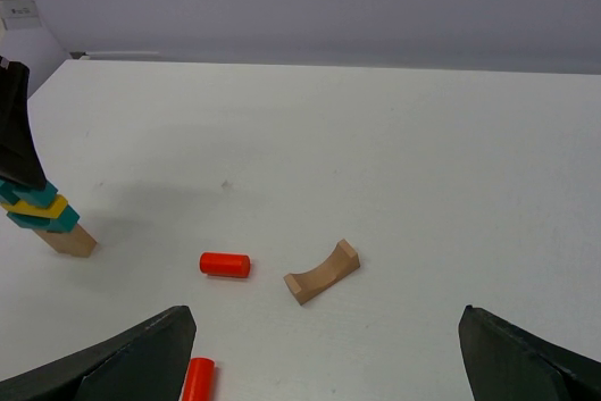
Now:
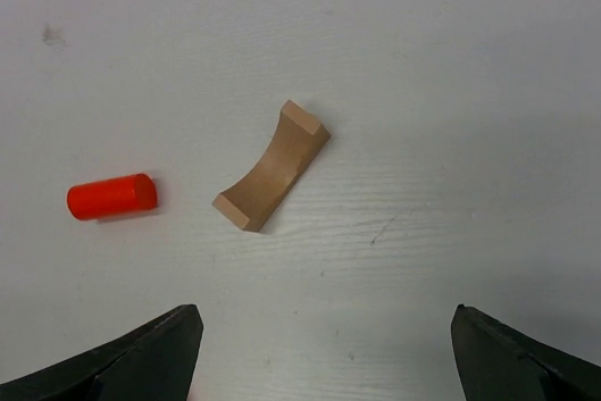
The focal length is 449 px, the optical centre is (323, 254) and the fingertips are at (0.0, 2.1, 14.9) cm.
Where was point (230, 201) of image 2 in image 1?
[294, 278]
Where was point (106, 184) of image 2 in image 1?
[225, 255]
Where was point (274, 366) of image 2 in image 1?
[281, 385]
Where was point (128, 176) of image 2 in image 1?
[239, 255]
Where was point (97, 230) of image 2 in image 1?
[206, 282]
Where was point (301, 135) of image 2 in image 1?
[345, 257]
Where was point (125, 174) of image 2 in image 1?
[238, 253]
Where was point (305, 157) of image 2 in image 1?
[343, 270]
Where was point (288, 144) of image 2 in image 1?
[336, 260]
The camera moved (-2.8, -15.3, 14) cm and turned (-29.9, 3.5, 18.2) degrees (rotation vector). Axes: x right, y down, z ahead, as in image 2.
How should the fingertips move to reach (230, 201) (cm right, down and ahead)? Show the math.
Match in image 1: (294, 278)
Lens distortion: small
With the camera's turn undone = (294, 278) rotated by (29.9, -3.5, -18.2) degrees = (231, 45)
Parallax in y = 45 − 201 = -156 px
Pixels from centre = 45 − 254 = -209 px
Depth = (focal length × move down − pixels from centre × move ahead) ÷ parallax = (449 × (-15.3) − (-209) × 14) ÷ (-156) = (-6869.7 − (-2926)) ÷ (-156) = -3943.7 ÷ (-156) = 25.3 cm
Right of the camera = (x − centre x) × depth ÷ focal length = (230 − 323) × 25.3 ÷ 449 = -5.2 cm
Down from the camera = (y − centre y) × depth ÷ focal length = (201 − 254) × 25.3 ÷ 449 = -3.0 cm
Offset = (right, down, depth) − fingertips = (-5.2, -3.0, 25.3) − (0.0, 2.1, 14.9) = (-5.2, -5.1, 10.4) cm
Is that point where the fingertips would close? no
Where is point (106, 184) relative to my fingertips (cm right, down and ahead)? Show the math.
Match in image 1: (225, 255)
Lens distortion: small
With the camera's turn undone = (225, 255) rotated by (29.9, -3.5, -18.2) degrees = (146, 43)
Parallax in y = 43 − 184 = -141 px
Pixels from centre = 43 − 254 = -211 px
Depth = (focal length × move down − pixels from centre × move ahead) ÷ parallax = (449 × (-15.3) − (-211) × 14) ÷ (-141) = (-6869.7 − (-2954)) ÷ (-141) = -3915.7 ÷ (-141) = 27.8 cm
Right of the camera ≈ -13.6 cm
Down from the camera ≈ -4.3 cm
Offset = (right, down, depth) − fingertips = (-13.6, -4.3, 27.8) − (0.0, 2.1, 14.9) = (-13.6, -6.4, 12.9) cm
Is that point where the fingertips would close? no
